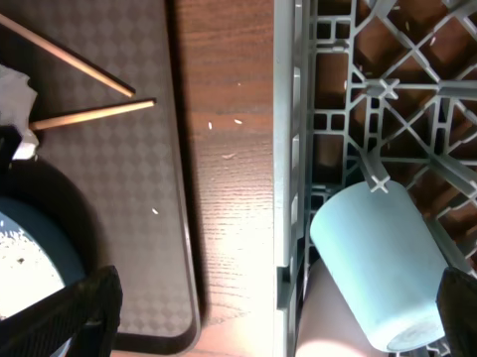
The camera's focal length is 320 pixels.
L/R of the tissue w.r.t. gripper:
left
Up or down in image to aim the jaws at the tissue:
up
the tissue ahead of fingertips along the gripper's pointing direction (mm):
210
